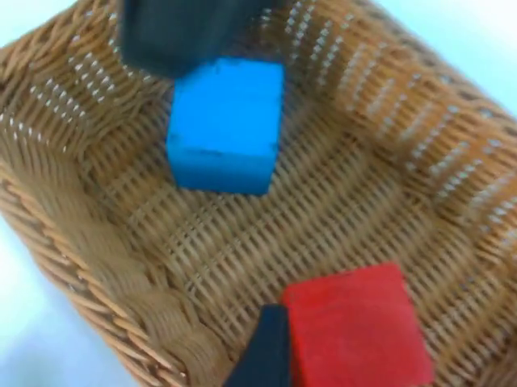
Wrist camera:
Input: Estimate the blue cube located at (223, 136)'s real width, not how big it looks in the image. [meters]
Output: Around 0.049 m, I'd say.
